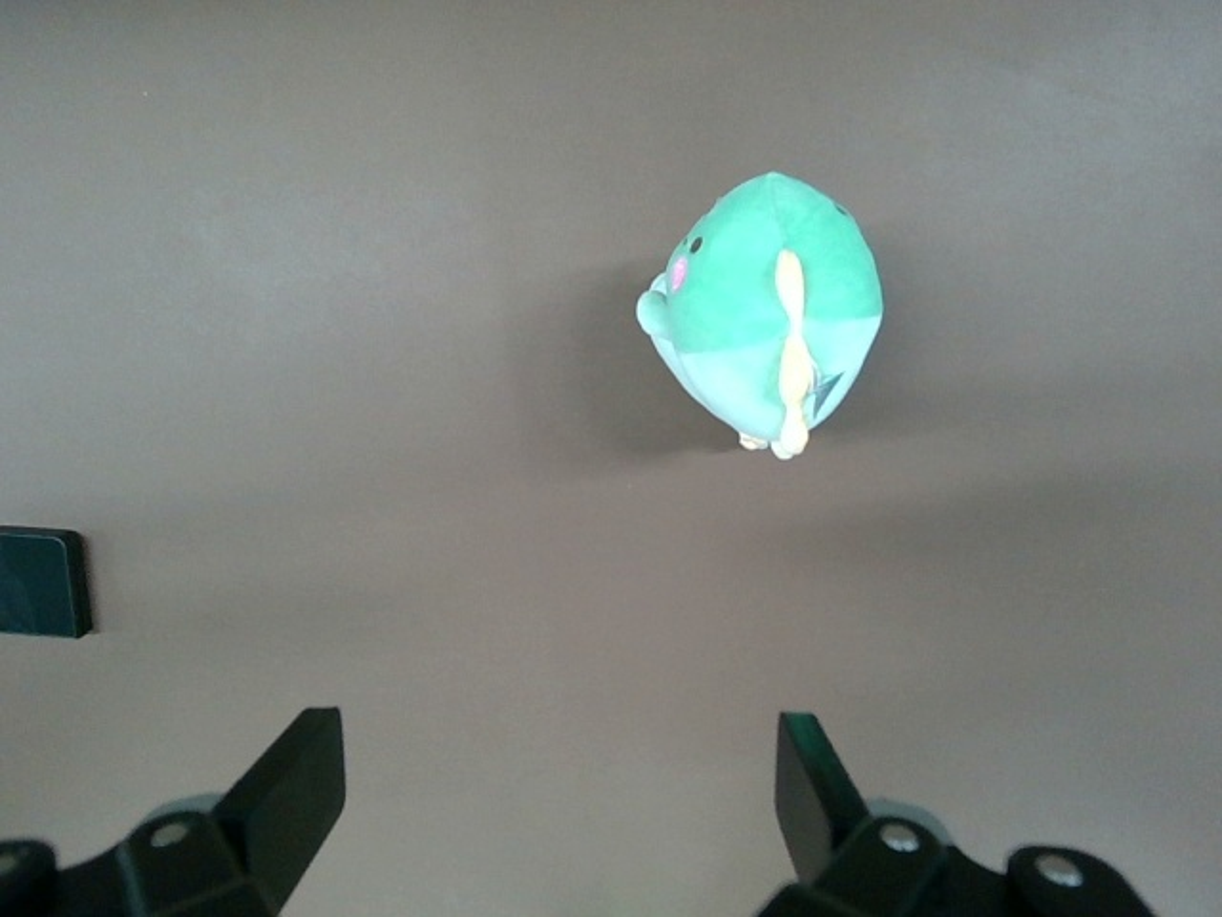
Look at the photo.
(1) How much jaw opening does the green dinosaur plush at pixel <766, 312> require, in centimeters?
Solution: ~10.5 centimeters
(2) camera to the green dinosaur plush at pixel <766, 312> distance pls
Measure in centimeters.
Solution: ~32.8 centimeters
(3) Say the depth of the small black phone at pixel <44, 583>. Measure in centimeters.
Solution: ~55.7 centimeters
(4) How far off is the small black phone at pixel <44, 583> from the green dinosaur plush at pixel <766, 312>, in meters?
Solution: ~0.573 meters
